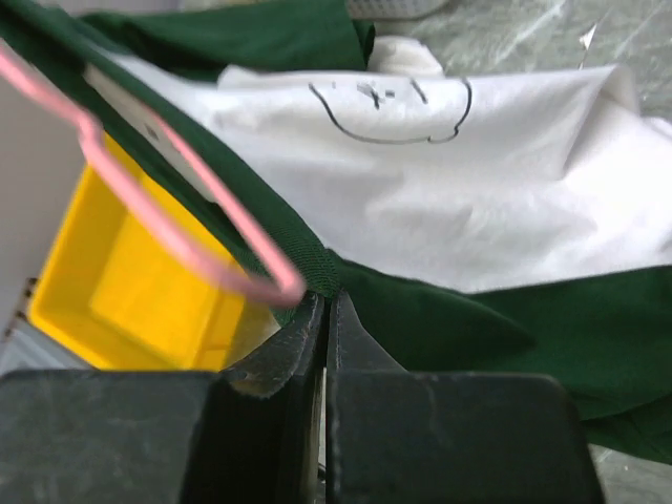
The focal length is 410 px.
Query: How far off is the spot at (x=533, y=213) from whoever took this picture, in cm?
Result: 27.8 cm.
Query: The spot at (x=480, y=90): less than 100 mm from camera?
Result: No.
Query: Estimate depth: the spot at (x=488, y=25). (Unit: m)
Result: 0.376 m.
